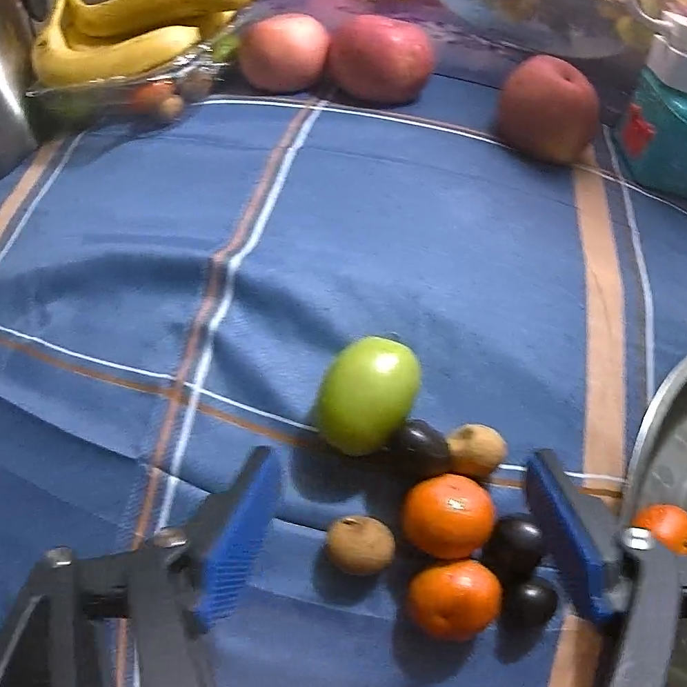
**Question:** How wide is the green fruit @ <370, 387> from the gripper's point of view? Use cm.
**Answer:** 3.7 centimeters

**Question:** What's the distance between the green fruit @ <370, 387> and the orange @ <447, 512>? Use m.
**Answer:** 0.057 meters

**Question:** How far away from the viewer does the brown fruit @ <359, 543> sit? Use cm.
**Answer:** 15.2 centimeters

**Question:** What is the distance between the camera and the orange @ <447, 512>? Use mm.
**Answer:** 152 millimeters

